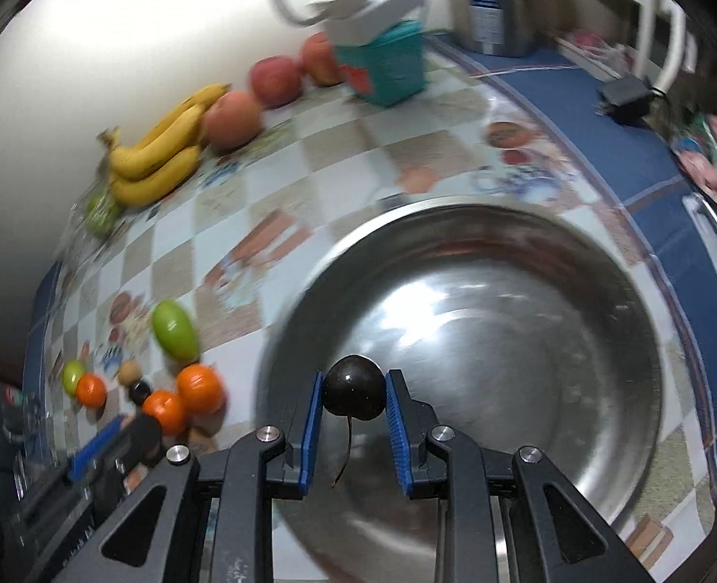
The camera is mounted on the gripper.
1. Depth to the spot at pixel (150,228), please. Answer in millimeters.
About 295 mm from the camera.
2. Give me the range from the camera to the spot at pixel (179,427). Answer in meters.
It's 0.173 m away.
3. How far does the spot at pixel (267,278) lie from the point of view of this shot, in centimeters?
I'd say 21.9 cm.
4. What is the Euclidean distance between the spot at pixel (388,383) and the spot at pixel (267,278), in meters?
I get 0.139 m.
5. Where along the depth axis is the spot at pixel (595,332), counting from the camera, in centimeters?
That's 13.9 cm.
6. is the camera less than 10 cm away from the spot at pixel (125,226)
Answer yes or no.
no
